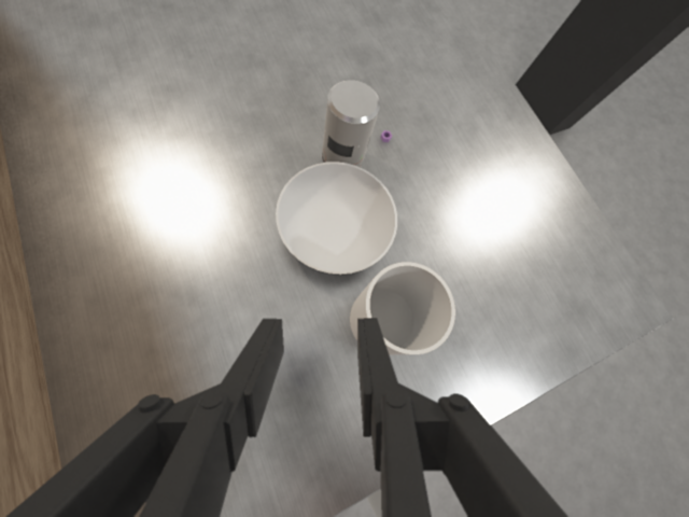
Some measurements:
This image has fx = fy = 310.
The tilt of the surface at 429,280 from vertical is 0 degrees.
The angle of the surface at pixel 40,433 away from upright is 0 degrees.
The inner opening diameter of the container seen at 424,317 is 8.7 cm.
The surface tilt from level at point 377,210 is 44 degrees.
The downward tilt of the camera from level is 71 degrees.
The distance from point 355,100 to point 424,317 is 28.2 cm.
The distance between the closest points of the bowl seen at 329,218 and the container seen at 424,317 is 2.1 cm.
